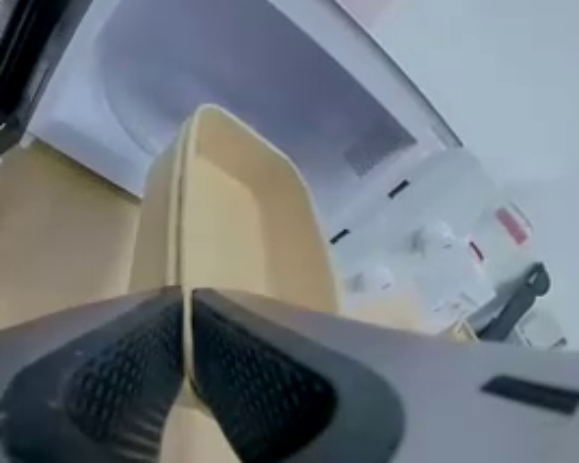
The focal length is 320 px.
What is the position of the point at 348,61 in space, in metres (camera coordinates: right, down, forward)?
(0.051, -0.125, 0.233)

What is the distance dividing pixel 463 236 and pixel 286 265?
0.812 feet

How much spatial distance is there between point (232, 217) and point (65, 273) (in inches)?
5.27

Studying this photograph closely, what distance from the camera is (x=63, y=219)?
227 millimetres

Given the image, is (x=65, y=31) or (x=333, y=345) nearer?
(x=333, y=345)

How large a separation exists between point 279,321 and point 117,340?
1.72 inches

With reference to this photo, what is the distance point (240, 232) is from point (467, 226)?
0.270 m

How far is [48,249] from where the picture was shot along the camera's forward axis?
20.5 cm

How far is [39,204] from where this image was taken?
21.3 cm

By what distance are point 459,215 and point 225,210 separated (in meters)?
0.259

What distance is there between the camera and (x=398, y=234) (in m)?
0.345

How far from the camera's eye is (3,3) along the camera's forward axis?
8.6 cm

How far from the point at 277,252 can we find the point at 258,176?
5.3 cm

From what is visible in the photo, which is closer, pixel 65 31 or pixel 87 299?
pixel 65 31

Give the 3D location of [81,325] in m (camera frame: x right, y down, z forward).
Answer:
(-0.052, 0.028, 0.078)

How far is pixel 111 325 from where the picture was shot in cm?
8.1

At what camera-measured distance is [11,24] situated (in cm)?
10.5

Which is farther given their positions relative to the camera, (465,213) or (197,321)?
(465,213)

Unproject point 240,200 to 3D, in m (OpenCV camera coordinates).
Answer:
(-0.031, -0.020, 0.217)

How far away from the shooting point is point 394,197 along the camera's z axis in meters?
0.355

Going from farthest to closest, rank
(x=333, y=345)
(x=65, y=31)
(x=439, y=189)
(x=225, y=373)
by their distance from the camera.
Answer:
1. (x=439, y=189)
2. (x=65, y=31)
3. (x=225, y=373)
4. (x=333, y=345)

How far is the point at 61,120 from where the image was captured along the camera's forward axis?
21.6cm

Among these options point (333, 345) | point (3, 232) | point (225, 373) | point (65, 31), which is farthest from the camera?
point (3, 232)
